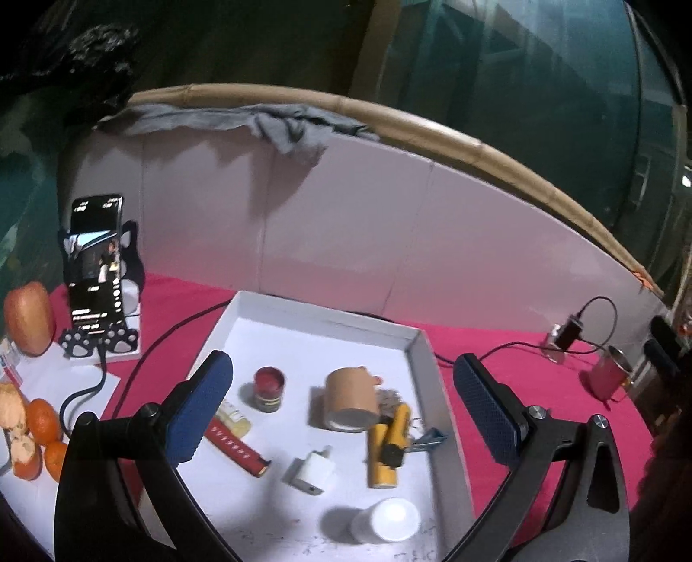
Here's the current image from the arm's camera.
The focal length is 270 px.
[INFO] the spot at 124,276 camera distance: 24.8 cm
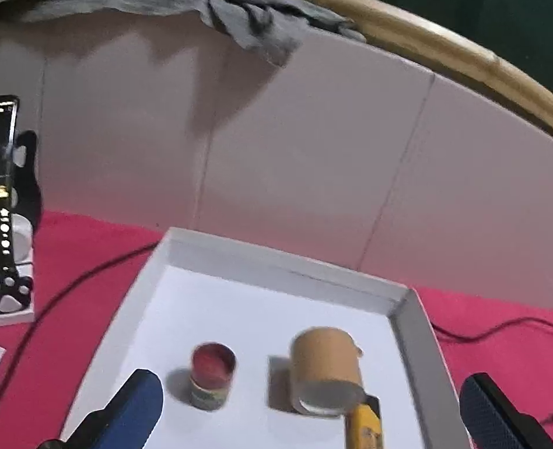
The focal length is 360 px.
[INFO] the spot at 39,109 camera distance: 31.1 cm
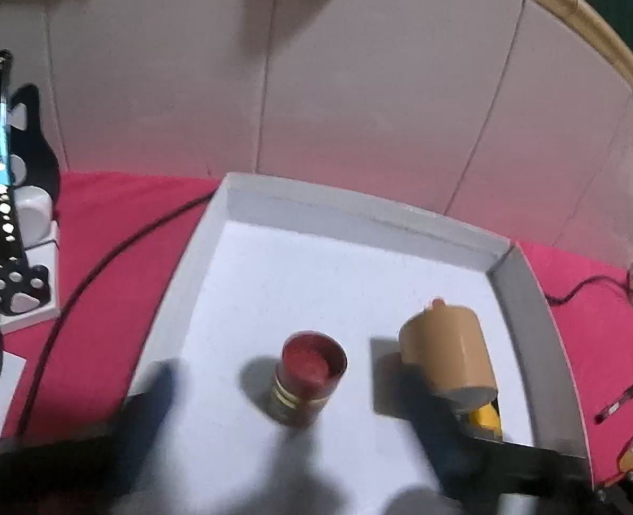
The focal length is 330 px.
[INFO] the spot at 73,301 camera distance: 16.3 cm
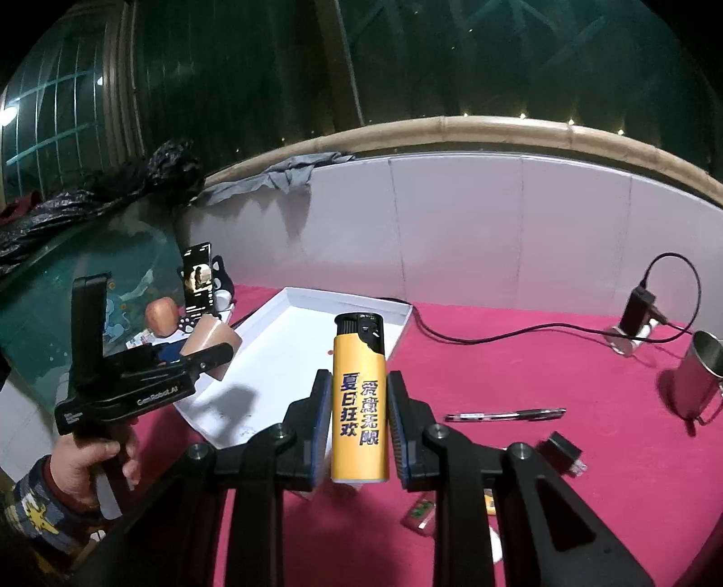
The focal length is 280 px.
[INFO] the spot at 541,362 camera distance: 31.6 cm
